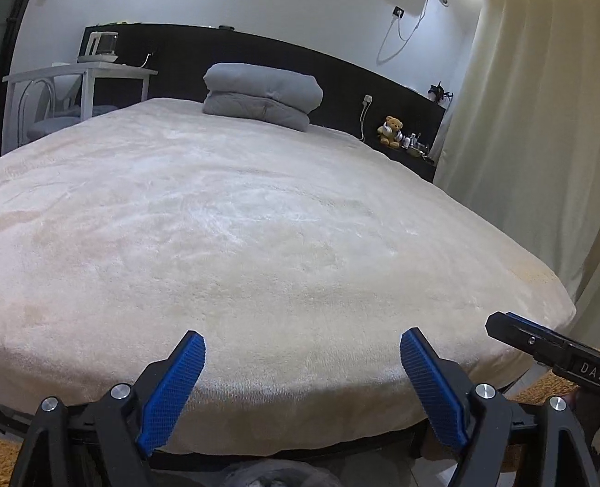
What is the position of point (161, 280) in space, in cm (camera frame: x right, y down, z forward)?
(-12.0, 3.1, 22.4)

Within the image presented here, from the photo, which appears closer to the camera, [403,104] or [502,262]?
[502,262]

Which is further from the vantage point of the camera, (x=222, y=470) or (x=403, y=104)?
(x=403, y=104)

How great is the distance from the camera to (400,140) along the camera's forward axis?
2.145m

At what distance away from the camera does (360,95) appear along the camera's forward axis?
1987 mm

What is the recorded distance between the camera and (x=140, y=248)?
24.1cm

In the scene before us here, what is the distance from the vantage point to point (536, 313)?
394 mm

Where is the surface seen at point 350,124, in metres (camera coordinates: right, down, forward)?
(0.395, -0.952, 2.089)

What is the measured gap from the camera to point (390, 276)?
332 mm

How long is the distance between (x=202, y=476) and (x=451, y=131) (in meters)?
2.471

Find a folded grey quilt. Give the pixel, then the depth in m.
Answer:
(262, 94), 1.434 m

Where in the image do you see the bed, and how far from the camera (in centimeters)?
[257, 239], 31.9 centimeters

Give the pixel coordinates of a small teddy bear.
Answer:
(391,131)

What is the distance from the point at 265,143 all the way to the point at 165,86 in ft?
4.634

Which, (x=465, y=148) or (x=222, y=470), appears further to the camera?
(x=465, y=148)

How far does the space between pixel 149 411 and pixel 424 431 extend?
0.659 meters

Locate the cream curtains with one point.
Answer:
[556,115]

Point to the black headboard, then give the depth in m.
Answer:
(340,78), 1.893 m

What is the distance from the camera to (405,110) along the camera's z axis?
6.989ft

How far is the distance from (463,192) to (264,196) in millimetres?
1861

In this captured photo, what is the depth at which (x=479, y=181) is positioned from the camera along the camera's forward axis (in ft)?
5.343

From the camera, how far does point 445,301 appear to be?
33.3 cm

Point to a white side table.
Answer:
[88, 78]
